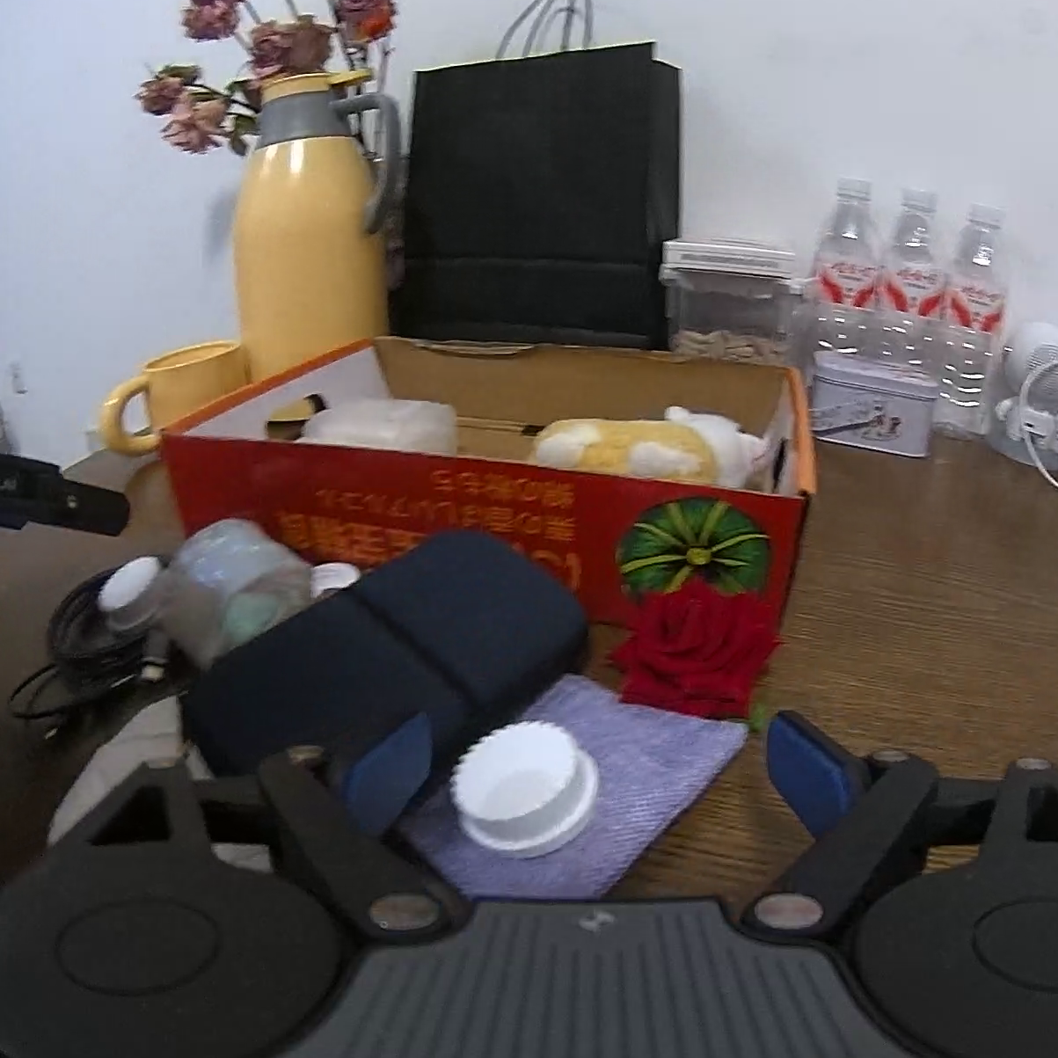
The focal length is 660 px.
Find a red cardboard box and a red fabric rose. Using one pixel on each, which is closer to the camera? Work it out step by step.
Red cardboard box: at (620, 539), depth ≈ 25.1 cm
Red fabric rose: at (697, 646), depth ≈ 21.9 cm
Compare the depths: 21.9 < 25.1
Answer: red fabric rose
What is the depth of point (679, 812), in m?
0.18
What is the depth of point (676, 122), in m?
0.50
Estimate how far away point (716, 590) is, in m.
0.23
